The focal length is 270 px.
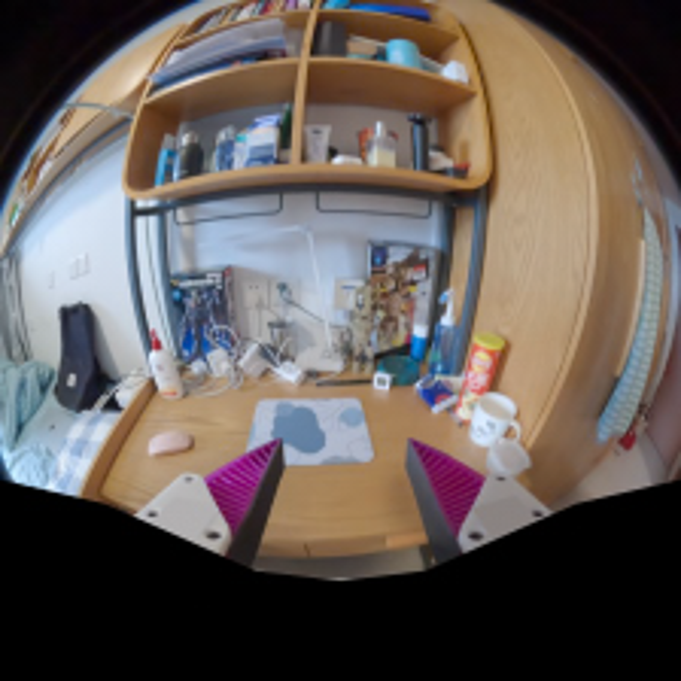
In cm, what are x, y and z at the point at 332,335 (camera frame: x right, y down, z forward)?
(-2.7, -1.2, 86.0)

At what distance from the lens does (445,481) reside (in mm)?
101

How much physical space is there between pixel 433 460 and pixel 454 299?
2.438 feet

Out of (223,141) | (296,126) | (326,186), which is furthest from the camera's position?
(326,186)

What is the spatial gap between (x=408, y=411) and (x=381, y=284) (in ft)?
1.207

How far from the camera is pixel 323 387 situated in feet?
2.391

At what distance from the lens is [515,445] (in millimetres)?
436

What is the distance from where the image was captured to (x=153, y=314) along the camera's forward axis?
80.0 centimetres

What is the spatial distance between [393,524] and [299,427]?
1.013ft

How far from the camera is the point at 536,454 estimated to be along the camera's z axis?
1.281 ft

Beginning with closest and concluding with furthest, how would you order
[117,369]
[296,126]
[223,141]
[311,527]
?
[311,527], [296,126], [223,141], [117,369]

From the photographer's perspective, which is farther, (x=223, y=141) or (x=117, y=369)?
(x=117, y=369)

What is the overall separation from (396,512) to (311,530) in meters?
0.147

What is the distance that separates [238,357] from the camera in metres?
0.830

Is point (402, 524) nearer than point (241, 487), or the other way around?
point (241, 487)

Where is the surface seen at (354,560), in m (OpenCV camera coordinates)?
(0.050, 0.848, 0.745)

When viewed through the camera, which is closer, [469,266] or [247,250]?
[469,266]

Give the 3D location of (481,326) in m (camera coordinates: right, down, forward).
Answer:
(0.374, -0.034, 0.638)

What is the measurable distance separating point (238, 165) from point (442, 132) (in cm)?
60.0

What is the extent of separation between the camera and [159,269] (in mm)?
729

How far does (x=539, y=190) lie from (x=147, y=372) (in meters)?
1.152

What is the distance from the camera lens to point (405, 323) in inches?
32.30

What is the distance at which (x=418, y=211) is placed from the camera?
0.742 metres
